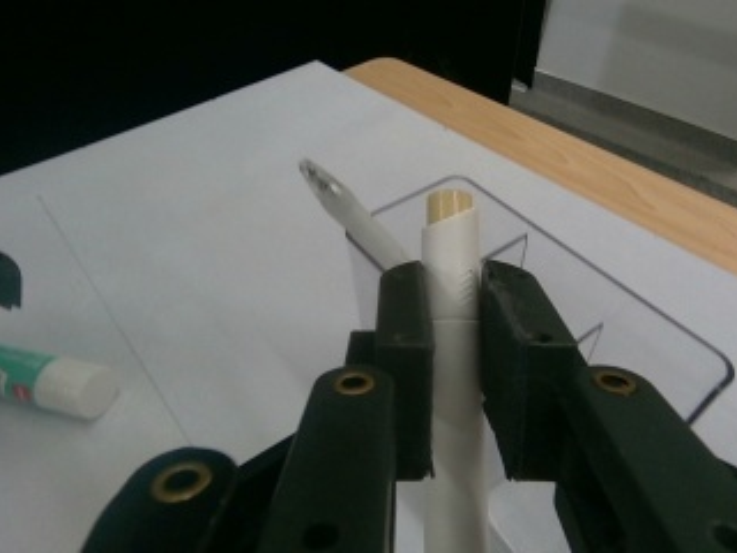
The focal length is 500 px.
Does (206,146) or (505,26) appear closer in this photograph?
(206,146)

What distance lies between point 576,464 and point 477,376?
26 millimetres

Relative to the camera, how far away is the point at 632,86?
1.50 meters

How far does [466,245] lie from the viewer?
0.09 meters

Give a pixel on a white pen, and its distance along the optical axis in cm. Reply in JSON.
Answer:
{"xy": [452, 286], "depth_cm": 9.0}

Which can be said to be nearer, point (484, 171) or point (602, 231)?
point (602, 231)

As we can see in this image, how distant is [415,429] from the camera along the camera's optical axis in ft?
0.24

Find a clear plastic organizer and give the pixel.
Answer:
(636,335)

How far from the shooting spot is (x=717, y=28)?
1244 millimetres

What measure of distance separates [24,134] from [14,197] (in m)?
0.43

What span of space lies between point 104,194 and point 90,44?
1.627ft

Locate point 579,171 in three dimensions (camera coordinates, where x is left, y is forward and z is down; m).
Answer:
(-0.179, 0.410, -0.089)

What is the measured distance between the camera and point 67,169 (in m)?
0.43

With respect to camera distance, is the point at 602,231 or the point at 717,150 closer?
the point at 602,231

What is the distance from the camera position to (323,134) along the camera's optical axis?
0.44 m

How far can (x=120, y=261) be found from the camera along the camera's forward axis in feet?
1.13

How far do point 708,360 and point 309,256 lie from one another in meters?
0.24

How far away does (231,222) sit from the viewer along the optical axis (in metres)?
0.37

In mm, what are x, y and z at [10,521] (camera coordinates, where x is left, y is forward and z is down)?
(155, 231, 107)
